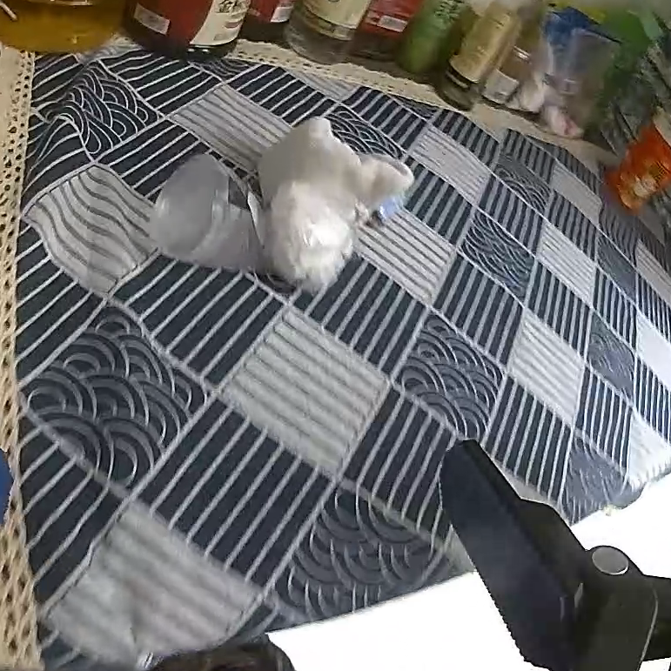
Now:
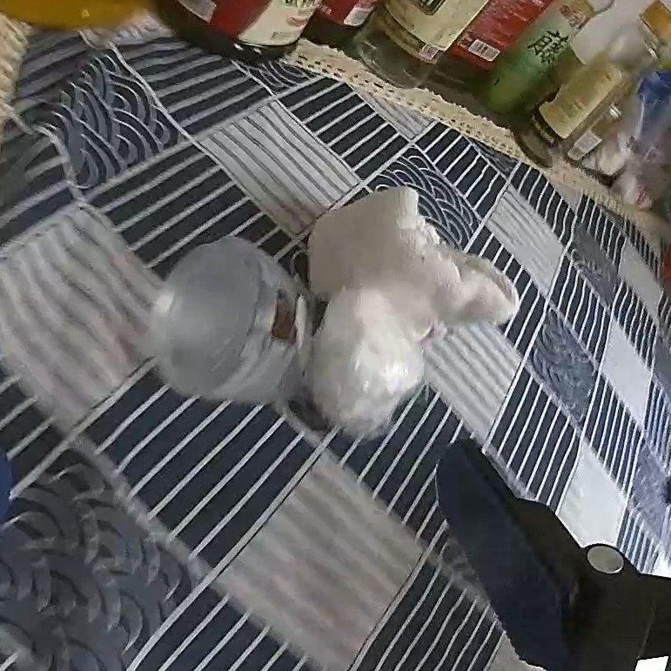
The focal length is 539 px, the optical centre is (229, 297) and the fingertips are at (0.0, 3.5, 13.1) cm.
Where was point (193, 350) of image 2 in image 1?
[182, 239]
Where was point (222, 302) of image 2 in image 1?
[196, 195]
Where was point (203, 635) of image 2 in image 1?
[216, 436]
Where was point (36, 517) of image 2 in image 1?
[84, 355]
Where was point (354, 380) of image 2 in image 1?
[296, 237]
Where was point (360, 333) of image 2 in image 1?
[294, 206]
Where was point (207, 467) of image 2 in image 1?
[205, 316]
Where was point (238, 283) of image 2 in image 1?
[205, 180]
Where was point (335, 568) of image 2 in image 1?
[313, 389]
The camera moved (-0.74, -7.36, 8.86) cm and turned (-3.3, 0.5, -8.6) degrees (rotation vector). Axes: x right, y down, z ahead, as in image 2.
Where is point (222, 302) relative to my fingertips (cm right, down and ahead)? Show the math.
Match in image 1: (196, 195)
Lens distortion: small
Without the rotation = (196, 195) rotated by (3.3, -0.5, 8.6) degrees = (209, 158)
Parallax in y = 158 − 302 = -144 px
Pixels from centre = 158 − 297 = -139 px
Depth = (focal length × move down − pixels from centre × move ahead) / parallax = (539 × (-7.36) − (-139) × 8.86) / (-144) = (-3967.04 − (-1231.54)) / (-144) = -2735.5 / (-144) = 19.0 cm
Right of the camera = (x − centre x) × depth / focal length = (222 − 229) × 19.0 / 539 = -0.2 cm
Down from the camera = (y − centre y) × depth / focal length = (302 − 297) × 19.0 / 539 = 0.2 cm
From the fingertips = (right, down, depth) − fingertips = (-0.2, 0.2, 19.0) − (0.0, 3.5, 13.1) = (-0.2, -3.3, 5.9) cm
Between the fingers? no
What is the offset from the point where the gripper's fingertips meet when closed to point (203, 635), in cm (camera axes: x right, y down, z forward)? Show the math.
Match in image 1: (216, 436)
Lens distortion: too large to triangulate
Depth ≈ 16.9 cm
Right of the camera ≈ -0.9 cm
Down from the camera ≈ 12.4 cm
From the fingertips = (right, down, depth) − fingertips = (-0.9, 12.4, 16.9) − (0.0, 3.5, 13.1) = (-0.9, 8.9, 3.8) cm
Between the fingers? no
